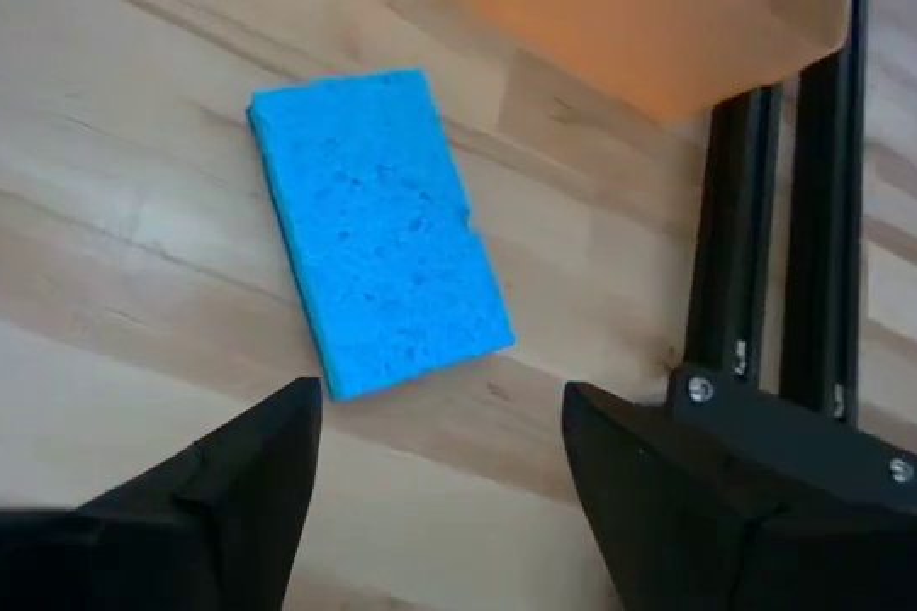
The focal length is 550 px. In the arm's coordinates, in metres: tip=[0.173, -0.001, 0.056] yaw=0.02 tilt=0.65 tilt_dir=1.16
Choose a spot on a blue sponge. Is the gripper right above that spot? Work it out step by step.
Blue sponge: at (399, 291)
Spot straight below the gripper: (350, 414)
Gap right in the picture ≈ 0.012 m
Gap up in the picture ≈ 0.039 m
Picture right, in the arm's axes = (cos(yaw), sin(yaw)) = (cos(0.02), sin(0.02)) = (1.000, 0.020)
Picture up, in the arm's axes = (-sin(yaw), cos(yaw)) = (-0.020, 1.000)
Move = gap right × picture right + gap up × picture up = 0.012 × (1.000, 0.020) + 0.039 × (-0.020, 1.000) = (0.011, 0.039) m
New position = tip + move = (0.173, -0.001) + (0.011, 0.039) = (0.184, 0.038) m
Length of the move = √(0.011² + 0.039²) = 0.041 m
Lined up (within 0.02 m)? 0.041 ≥ 0.02, so no
